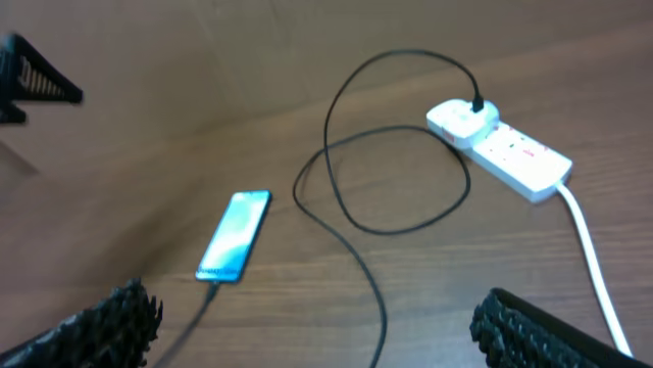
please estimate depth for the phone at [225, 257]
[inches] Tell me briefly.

The distance between the lens and the phone at [225, 257] is 18.7 in.

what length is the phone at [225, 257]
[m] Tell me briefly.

The length of the phone at [225, 257] is about 0.155 m.

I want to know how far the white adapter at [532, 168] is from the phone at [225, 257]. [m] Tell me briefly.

Going straight from the white adapter at [532, 168] to the phone at [225, 257] covers 0.415 m.

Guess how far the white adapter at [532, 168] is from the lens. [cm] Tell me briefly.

The range from the camera to the white adapter at [532, 168] is 38.8 cm.

